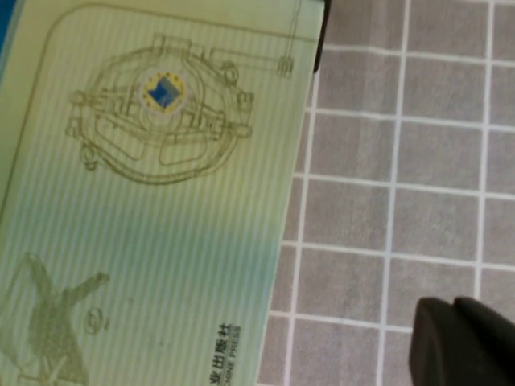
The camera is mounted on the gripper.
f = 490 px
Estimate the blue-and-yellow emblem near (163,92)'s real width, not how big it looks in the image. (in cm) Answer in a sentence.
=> The physical width of the blue-and-yellow emblem near (163,92) comes out to 1.7 cm.
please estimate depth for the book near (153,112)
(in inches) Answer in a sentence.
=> From the lens, the book near (153,112) is about 7.0 in away.
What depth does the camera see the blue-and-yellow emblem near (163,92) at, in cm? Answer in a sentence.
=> The z-distance from the camera to the blue-and-yellow emblem near (163,92) is 18.0 cm.
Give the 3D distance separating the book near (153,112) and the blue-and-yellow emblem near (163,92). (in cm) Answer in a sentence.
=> From the book near (153,112) to the blue-and-yellow emblem near (163,92) it is 0.9 cm.
